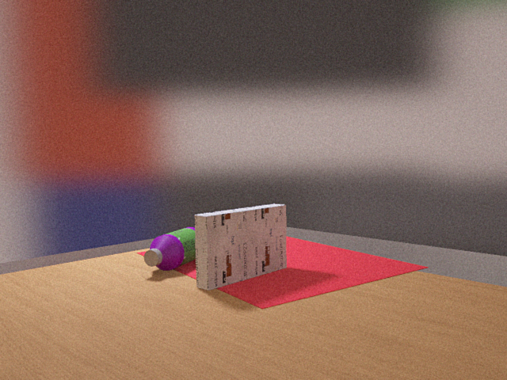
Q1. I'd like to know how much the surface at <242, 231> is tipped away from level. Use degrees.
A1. 90°

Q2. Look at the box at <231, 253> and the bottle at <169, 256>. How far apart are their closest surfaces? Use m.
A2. 0.097 m

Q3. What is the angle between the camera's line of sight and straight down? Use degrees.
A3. 85°

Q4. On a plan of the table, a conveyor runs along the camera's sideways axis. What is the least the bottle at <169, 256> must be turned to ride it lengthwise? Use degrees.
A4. 68°

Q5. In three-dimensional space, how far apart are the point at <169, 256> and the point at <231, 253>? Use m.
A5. 0.137 m

